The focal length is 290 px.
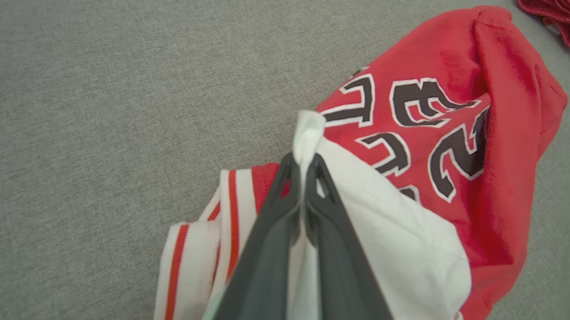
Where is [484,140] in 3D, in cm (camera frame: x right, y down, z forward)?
(13.0, -1.3, 18.0)

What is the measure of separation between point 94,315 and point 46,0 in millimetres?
226

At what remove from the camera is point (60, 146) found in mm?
157

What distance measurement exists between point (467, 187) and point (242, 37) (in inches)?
7.42

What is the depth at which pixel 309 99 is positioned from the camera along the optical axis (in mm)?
202

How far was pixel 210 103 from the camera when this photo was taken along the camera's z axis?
186 mm

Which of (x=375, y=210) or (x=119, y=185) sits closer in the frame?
(x=375, y=210)

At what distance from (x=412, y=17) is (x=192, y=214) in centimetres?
27.5

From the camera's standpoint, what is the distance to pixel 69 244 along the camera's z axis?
13.9 centimetres

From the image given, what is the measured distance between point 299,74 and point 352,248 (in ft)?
0.545

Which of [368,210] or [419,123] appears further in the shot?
[419,123]

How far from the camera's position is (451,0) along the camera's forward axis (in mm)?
310

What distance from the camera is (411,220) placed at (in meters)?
0.119

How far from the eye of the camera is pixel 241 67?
0.667 feet

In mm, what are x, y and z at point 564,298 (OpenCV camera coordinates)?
(200, 100, 193)

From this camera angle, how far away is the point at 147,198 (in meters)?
0.154

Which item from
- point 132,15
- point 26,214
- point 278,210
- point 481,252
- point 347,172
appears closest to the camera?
point 278,210
